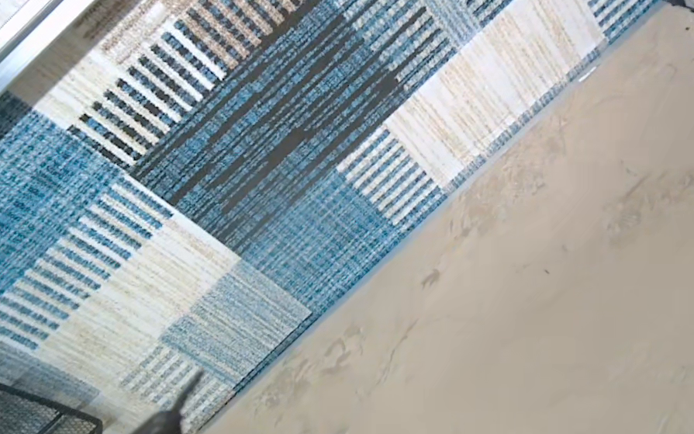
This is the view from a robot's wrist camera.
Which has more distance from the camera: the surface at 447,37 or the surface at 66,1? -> The surface at 447,37.
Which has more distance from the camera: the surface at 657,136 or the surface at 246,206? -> The surface at 246,206.
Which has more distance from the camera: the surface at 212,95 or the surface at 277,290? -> The surface at 277,290.
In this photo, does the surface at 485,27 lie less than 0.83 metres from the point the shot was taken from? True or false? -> True.
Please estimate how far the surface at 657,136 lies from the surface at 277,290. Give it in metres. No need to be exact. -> Approximately 0.44 metres.
